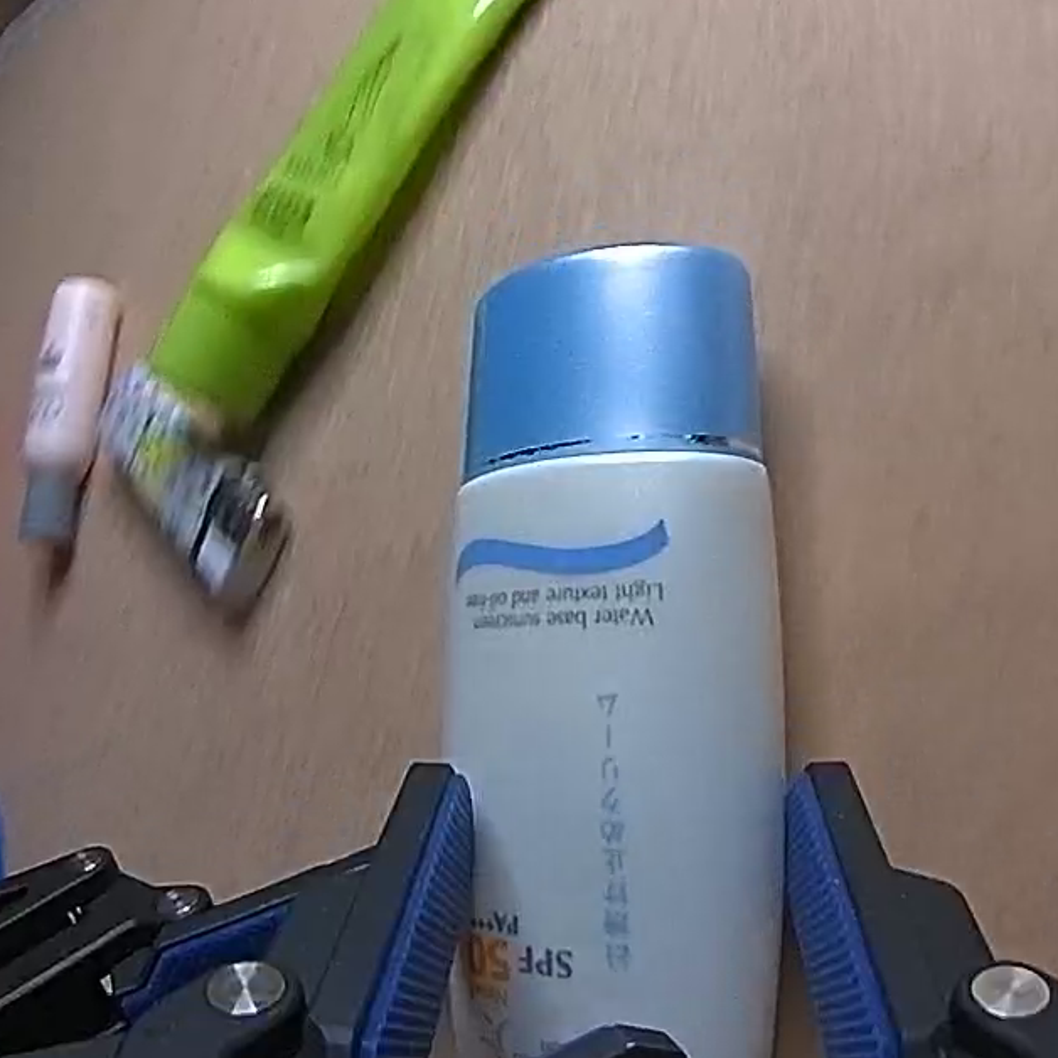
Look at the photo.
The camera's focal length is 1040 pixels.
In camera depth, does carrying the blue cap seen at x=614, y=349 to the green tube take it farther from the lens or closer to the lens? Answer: farther
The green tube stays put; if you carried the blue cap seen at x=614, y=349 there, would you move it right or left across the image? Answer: left
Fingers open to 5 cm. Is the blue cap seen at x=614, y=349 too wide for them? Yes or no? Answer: no
